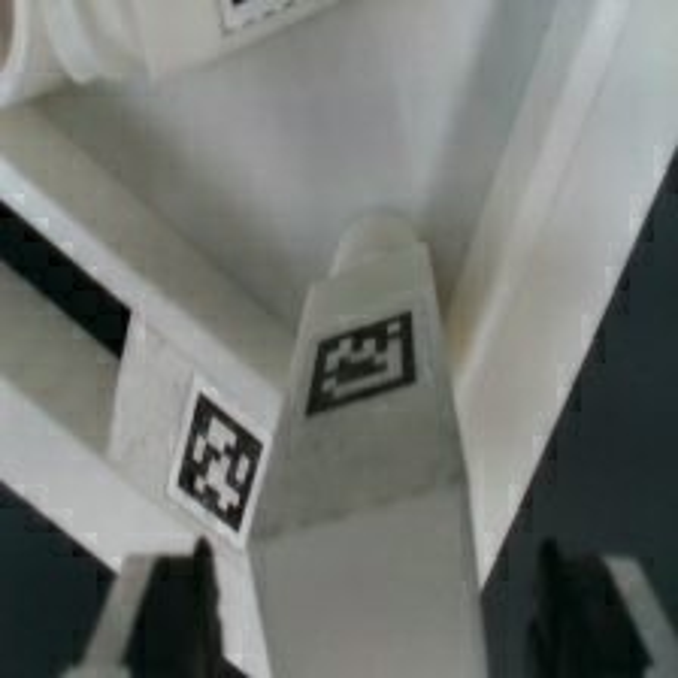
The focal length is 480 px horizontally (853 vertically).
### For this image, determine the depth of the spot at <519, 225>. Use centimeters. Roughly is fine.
12 cm

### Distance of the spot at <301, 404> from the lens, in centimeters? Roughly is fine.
9 cm

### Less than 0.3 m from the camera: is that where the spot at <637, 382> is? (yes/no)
yes

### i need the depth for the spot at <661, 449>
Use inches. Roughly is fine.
6 in

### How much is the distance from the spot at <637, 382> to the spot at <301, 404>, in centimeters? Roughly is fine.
12 cm

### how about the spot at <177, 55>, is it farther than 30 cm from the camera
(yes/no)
no

